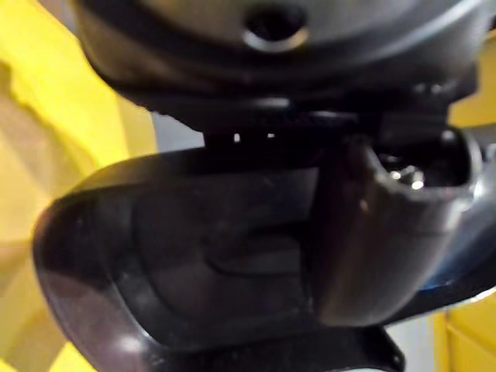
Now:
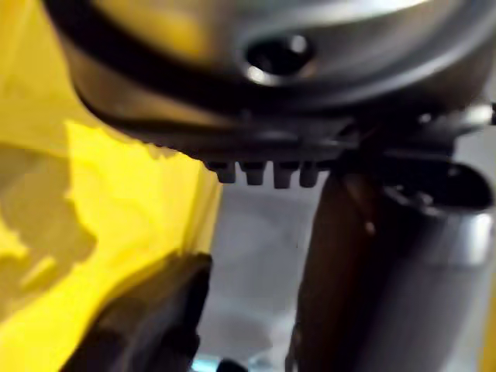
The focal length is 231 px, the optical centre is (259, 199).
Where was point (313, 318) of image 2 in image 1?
on the gripper
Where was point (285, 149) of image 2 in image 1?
on the gripper
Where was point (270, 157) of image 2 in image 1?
on the gripper
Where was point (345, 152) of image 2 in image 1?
on the gripper
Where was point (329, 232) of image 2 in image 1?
on the gripper
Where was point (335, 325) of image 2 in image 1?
on the gripper
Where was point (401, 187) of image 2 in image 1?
on the gripper
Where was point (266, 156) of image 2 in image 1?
on the gripper
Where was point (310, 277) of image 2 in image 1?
on the gripper
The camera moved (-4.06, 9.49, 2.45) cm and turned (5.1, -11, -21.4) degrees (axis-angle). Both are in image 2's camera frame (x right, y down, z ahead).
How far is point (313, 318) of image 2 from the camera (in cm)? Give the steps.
In image 1: it moves with the camera, so can't triangulate
Depth by eye ≈ 7.3 cm
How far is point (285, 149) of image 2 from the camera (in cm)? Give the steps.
In image 1: it moves with the camera, so can't triangulate
Depth by eye ≈ 7.1 cm
